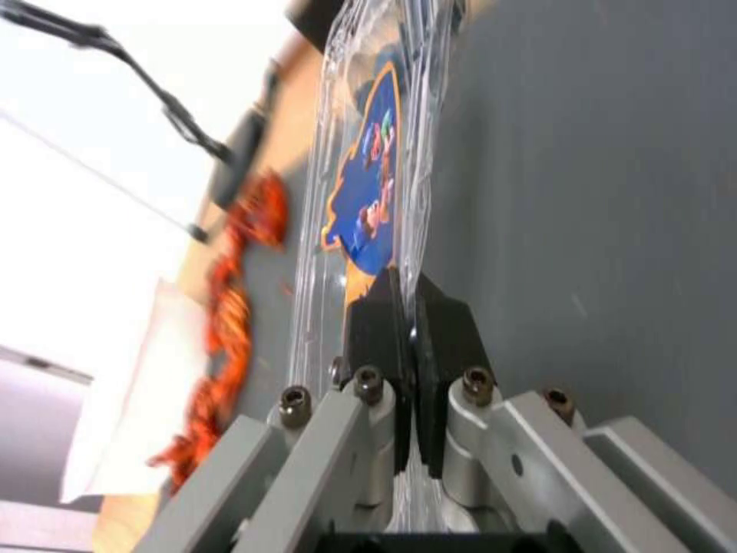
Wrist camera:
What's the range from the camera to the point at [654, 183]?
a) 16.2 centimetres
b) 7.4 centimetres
a
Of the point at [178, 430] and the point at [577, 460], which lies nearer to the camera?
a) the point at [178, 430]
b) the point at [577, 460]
b
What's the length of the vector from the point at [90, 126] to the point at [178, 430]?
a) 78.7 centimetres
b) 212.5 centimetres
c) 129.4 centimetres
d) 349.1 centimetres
a
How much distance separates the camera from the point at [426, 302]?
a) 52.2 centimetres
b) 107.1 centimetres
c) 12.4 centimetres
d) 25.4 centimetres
c
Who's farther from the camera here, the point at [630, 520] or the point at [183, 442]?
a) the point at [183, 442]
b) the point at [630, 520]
a
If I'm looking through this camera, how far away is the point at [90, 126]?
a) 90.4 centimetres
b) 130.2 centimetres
a
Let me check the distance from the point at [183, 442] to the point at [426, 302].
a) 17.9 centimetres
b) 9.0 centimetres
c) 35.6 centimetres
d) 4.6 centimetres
c
